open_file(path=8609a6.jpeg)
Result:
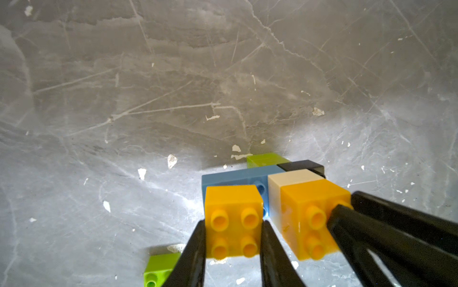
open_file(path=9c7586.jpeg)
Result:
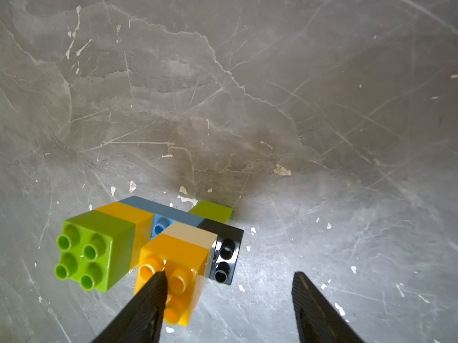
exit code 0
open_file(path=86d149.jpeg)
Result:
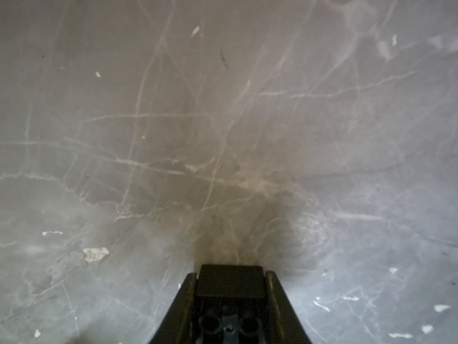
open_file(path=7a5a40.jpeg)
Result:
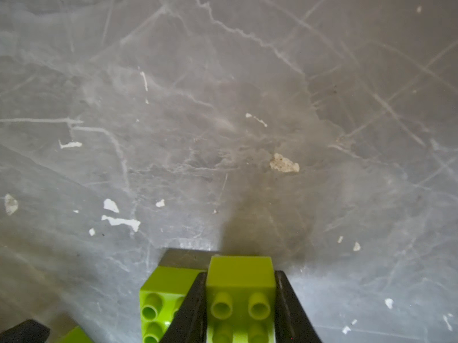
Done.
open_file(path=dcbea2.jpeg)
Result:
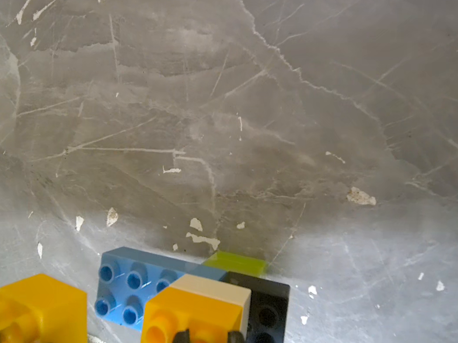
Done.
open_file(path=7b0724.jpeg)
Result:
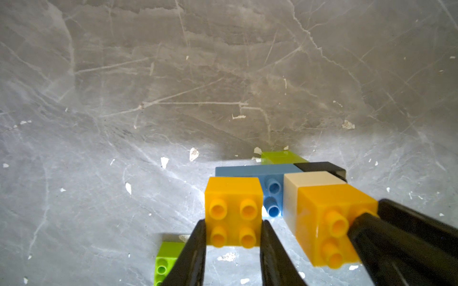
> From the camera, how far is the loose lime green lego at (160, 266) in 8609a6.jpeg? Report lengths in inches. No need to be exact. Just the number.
6
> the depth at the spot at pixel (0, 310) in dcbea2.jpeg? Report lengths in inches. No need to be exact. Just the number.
4
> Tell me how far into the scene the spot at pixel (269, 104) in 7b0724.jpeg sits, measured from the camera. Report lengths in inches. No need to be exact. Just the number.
6
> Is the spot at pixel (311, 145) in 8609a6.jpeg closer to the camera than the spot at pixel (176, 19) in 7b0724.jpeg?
nope
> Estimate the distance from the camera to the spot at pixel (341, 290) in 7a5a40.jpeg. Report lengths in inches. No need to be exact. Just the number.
4
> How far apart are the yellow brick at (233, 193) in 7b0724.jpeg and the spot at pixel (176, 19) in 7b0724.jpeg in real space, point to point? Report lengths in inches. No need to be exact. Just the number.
6
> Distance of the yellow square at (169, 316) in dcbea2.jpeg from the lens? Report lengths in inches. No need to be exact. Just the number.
3
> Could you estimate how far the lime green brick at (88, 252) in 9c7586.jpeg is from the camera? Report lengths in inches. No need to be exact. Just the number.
4
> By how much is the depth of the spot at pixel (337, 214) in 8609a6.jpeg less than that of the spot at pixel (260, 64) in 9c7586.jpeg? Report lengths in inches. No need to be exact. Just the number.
4
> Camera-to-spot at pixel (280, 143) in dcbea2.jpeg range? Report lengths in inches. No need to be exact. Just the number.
7
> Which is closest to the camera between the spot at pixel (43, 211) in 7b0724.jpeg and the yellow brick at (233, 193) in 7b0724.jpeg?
yellow brick at (233, 193) in 7b0724.jpeg
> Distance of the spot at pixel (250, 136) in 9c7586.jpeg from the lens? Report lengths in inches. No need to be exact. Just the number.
7
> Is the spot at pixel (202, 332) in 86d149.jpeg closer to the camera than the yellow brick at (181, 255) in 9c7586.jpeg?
yep
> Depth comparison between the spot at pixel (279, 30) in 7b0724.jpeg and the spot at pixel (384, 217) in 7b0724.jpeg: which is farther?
spot at pixel (279, 30) in 7b0724.jpeg
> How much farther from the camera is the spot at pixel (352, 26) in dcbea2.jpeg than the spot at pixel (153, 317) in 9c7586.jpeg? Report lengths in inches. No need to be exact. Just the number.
3
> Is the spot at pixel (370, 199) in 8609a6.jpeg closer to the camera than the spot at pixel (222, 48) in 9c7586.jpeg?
yep
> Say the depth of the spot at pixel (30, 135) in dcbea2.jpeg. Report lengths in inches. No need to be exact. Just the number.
8
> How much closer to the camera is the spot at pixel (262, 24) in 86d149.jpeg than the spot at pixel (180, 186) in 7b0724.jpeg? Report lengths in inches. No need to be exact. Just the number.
3
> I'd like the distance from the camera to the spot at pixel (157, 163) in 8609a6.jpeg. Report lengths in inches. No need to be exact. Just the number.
6
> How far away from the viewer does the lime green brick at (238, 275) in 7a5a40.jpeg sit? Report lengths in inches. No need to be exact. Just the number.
3
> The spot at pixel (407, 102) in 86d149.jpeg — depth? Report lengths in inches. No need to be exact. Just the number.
3
